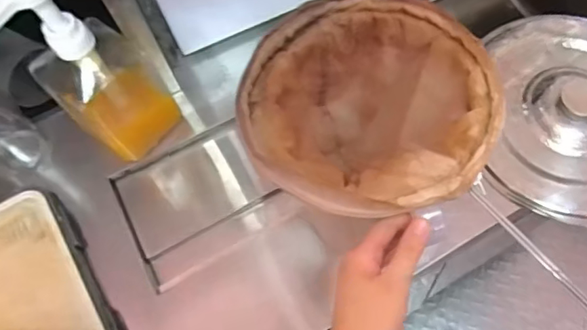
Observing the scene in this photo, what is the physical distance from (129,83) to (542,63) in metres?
0.589

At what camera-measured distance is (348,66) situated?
0.546m

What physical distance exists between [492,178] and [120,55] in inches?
19.52

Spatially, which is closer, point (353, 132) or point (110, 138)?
point (353, 132)

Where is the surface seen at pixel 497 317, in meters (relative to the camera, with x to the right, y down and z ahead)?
(0.544, 0.408, 1.394)

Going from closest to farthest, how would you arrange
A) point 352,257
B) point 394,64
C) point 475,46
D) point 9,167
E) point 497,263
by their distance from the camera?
point 352,257, point 475,46, point 394,64, point 9,167, point 497,263

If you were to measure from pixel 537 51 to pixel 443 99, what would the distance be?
37.0cm

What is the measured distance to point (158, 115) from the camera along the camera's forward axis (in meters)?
0.775

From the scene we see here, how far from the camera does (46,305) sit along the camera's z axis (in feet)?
2.220

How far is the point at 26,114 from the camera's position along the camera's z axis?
0.788 m

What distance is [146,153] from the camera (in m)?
0.785

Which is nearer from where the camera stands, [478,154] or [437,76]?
[478,154]

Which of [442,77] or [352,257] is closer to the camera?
[352,257]

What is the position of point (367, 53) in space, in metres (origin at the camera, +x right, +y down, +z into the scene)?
(0.077, -0.115, 0.548)

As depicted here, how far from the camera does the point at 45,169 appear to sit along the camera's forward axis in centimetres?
87.2

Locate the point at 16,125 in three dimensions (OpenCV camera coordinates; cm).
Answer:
(-35.2, -5.4, 77.2)

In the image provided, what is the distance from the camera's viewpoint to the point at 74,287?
27.00 inches

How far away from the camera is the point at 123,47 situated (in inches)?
27.37

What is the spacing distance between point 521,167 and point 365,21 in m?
0.332

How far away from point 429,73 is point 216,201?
0.600 metres

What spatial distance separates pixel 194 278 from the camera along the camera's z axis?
721 mm

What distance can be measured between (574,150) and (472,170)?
373mm

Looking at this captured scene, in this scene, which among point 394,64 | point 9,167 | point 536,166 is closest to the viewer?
point 394,64
